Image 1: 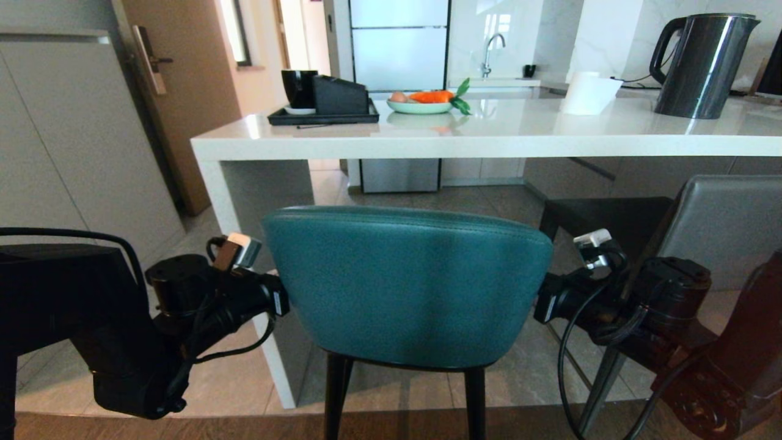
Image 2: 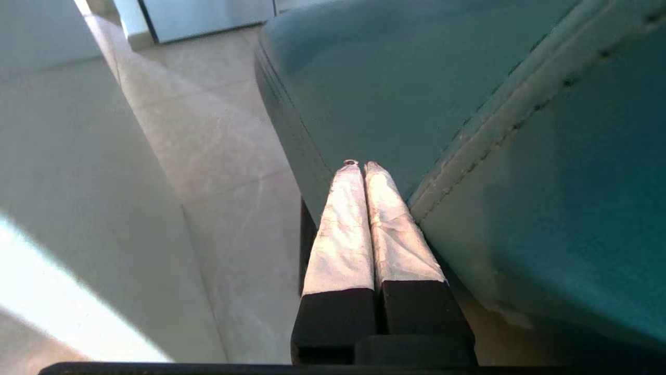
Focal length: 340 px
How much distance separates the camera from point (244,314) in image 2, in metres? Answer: 0.76 meters
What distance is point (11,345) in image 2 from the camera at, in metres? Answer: 0.71 meters
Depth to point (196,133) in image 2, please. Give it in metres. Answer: 1.24 meters
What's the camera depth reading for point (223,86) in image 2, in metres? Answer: 1.46 meters
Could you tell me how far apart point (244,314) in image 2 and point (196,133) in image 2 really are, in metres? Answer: 0.75 meters
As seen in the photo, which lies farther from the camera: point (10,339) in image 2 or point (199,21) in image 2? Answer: point (199,21) in image 2
